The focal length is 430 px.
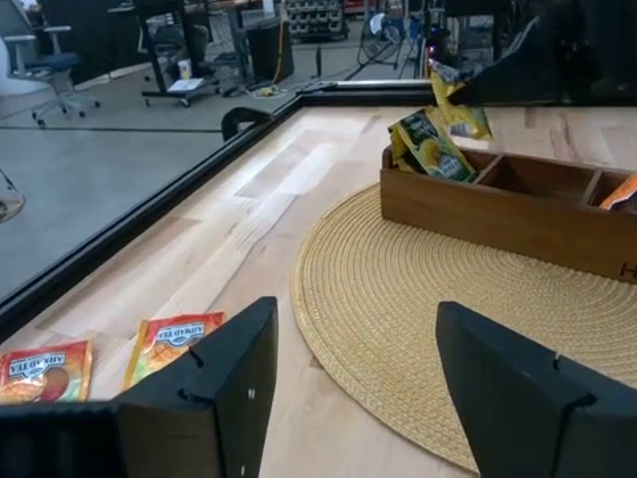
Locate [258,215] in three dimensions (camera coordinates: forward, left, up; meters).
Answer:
(0.423, 0.059, 0.023)

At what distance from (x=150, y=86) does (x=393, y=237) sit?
4.760m

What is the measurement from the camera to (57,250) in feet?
6.867

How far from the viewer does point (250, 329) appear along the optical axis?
84 mm

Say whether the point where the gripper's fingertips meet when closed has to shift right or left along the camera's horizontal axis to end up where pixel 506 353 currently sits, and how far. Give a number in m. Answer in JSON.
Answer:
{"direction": "right", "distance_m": 0.022}

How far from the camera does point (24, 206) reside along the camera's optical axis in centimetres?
259.1

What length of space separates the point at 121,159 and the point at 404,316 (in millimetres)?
3175

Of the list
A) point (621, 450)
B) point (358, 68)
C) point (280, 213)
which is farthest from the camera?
point (358, 68)

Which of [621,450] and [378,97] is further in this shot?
[378,97]

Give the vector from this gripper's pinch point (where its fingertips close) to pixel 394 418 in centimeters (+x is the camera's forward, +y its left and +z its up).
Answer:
(11.1, -2.8, -7.3)

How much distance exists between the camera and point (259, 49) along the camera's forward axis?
383.7cm

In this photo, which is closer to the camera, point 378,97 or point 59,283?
point 59,283

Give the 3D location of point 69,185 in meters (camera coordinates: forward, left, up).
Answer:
(2.782, 1.608, 0.347)

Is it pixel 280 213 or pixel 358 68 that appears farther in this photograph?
pixel 358 68

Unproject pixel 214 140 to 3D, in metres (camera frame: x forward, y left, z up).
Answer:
(3.134, 0.755, 0.717)

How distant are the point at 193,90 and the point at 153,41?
533mm

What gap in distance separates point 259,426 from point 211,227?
34.4cm

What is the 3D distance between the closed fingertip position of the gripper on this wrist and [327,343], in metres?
0.168

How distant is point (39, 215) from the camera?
2.456m

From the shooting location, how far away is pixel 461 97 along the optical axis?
325 mm

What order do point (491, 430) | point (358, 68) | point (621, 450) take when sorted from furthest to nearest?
point (358, 68), point (491, 430), point (621, 450)

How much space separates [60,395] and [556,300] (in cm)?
31.8

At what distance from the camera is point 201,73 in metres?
4.103

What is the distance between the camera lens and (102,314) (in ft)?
1.059

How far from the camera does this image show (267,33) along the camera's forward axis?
3787 millimetres

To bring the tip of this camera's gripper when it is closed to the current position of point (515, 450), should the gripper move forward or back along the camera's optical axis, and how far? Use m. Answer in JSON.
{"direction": "back", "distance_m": 0.037}

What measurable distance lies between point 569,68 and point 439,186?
11.5cm
